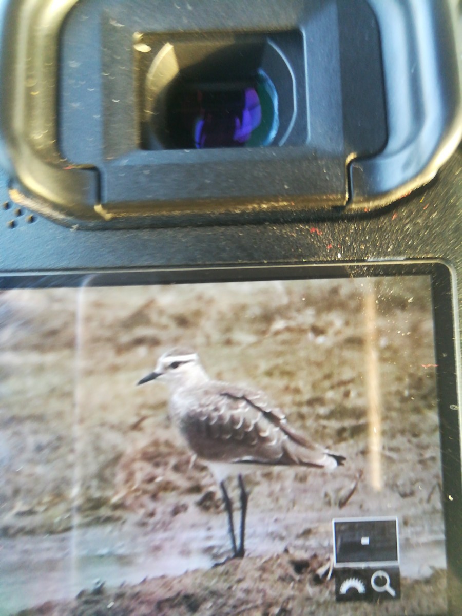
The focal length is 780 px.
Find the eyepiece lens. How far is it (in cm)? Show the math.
Position in the image: (223, 114)
Endpoints: (169, 117), (276, 111)
Size in the image = √((276 − 169)² + (117 − 111)²) = 107 px
True size ≈ 1.5 cm
Depth = focal length × true size ÷ size in the image = 780 × 1.5 ÷ 107 = 10.9 cm
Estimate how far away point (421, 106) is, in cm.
9.8
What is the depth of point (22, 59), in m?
0.10
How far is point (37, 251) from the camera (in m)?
0.10
